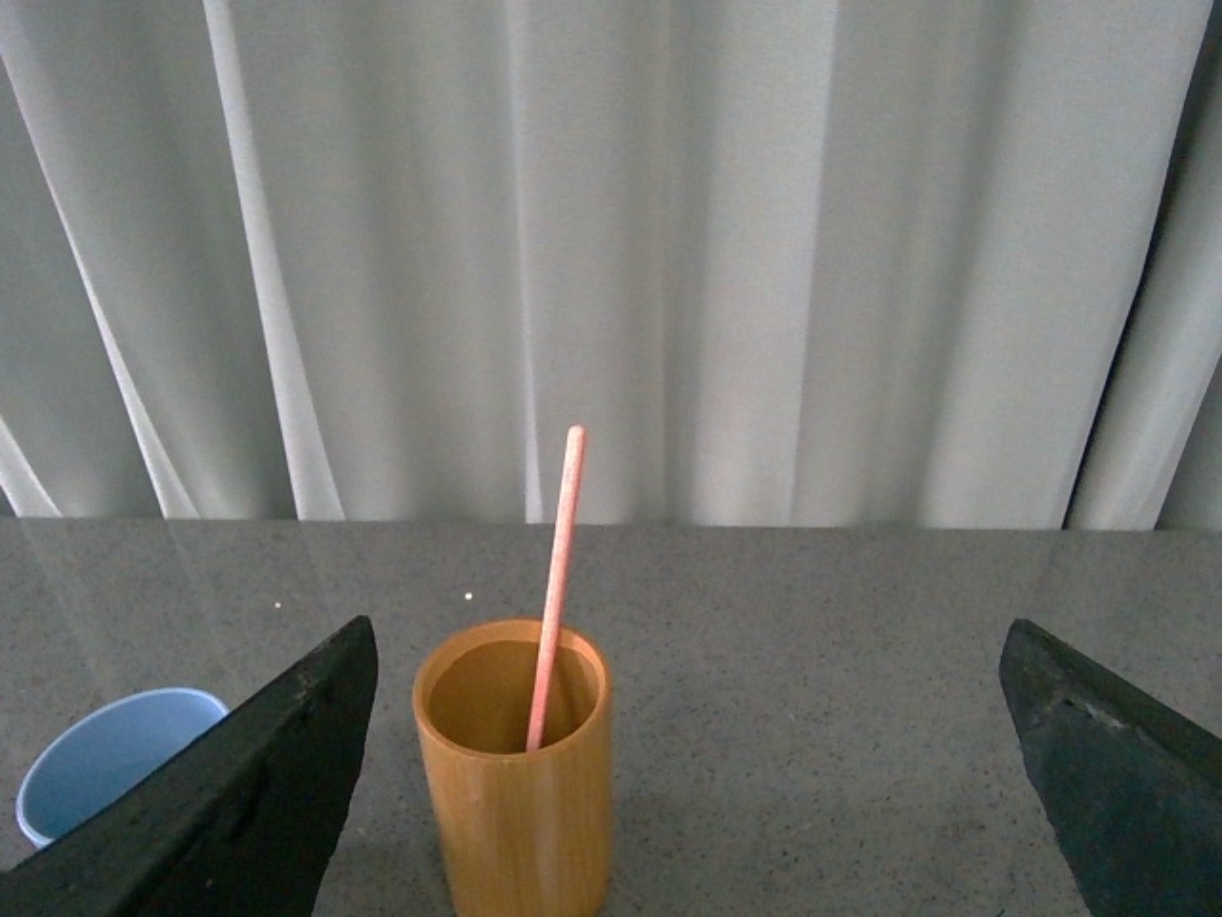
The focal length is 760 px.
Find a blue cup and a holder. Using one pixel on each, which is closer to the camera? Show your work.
Blue cup: at (107, 757), depth ≈ 33.9 cm
Holder: at (518, 784), depth ≈ 28.8 cm
Comparison: 28.8 < 33.9
Closer to the camera: holder
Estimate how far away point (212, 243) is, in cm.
57.7
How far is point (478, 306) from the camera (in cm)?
60.0
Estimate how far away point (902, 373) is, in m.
0.597
